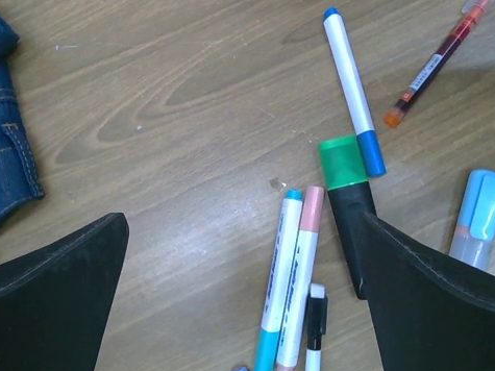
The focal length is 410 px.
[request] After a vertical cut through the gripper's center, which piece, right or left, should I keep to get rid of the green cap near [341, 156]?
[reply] left
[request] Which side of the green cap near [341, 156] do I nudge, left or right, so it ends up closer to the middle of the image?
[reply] right
